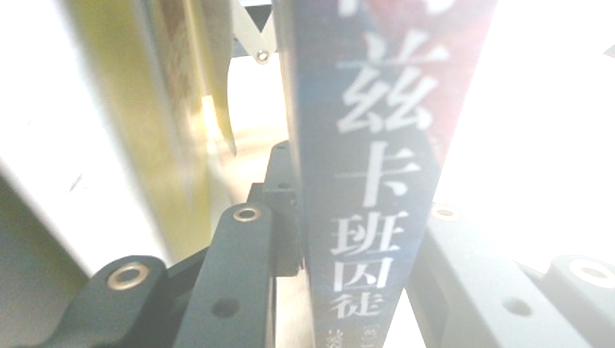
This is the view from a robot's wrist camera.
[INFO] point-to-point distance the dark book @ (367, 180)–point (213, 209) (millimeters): 143
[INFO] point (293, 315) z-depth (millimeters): 136
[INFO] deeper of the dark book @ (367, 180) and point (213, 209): point (213, 209)
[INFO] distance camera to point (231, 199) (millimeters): 182
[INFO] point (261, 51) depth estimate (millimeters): 211
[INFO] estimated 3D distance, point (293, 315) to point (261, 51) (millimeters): 164
